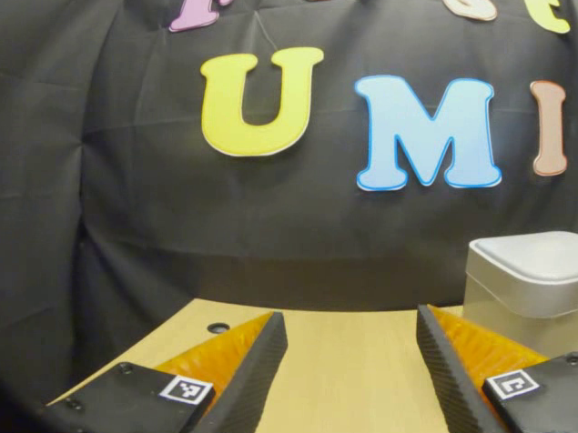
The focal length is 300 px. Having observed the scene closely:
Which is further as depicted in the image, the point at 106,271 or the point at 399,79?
the point at 106,271

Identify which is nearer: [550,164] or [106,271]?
[550,164]

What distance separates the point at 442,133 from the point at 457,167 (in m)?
0.075

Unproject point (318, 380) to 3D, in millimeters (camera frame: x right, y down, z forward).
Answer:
(26, 255, 337)

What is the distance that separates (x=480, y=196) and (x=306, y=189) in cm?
32.2

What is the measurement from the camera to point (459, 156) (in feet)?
1.423

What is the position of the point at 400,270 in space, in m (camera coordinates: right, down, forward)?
(0.205, 0.121, 0.514)

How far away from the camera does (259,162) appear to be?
0.526 metres

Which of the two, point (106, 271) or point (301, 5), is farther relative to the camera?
point (106, 271)

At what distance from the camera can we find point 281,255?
1.820 ft

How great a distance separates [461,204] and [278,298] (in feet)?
1.360

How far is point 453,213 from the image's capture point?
46.3 cm

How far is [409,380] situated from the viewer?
12.09 inches

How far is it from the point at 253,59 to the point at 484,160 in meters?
0.494

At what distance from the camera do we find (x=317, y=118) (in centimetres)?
48.9

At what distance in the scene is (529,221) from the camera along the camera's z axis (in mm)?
428

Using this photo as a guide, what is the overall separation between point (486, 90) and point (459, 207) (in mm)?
263

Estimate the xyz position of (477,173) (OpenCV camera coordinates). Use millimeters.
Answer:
(331, -81, 430)

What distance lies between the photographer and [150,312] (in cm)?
68.1

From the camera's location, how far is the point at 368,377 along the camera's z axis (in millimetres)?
332

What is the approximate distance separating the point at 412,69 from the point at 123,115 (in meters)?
0.652
